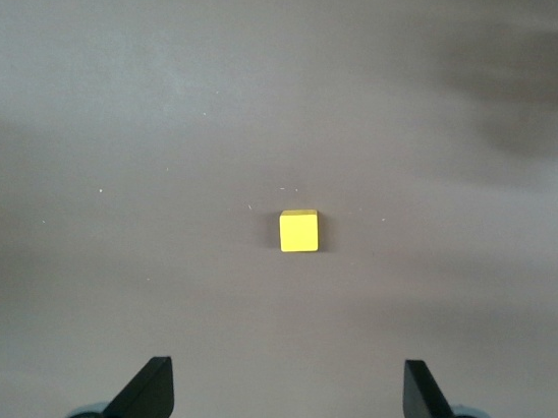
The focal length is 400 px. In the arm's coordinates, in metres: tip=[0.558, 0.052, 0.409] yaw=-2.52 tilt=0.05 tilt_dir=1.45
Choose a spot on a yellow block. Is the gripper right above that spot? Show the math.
Yellow block: at (298, 224)
Spot straight below the gripper: (317, 229)
Gap right in the picture ≈ -0.023 m
Gap up in the picture ≈ 0.007 m
Picture right, in the arm's axes = (cos(yaw), sin(yaw)) = (cos(-2.52), sin(-2.52)) = (-0.813, -0.582)
Picture up, in the arm's axes = (-sin(yaw), cos(yaw)) = (0.582, -0.813)
Move = gap right × picture right + gap up × picture up = -0.023 × (-0.813, -0.582) + 0.007 × (0.582, -0.813) = (0.023, 0.008) m
New position = tip + move = (0.558, 0.052) + (0.023, 0.008) = (0.581, 0.060) m
Distance to move = √(0.023² + 0.008²) = 0.024 m
Lined up (within 0.02 m)? 0.024 ≥ 0.02, so no
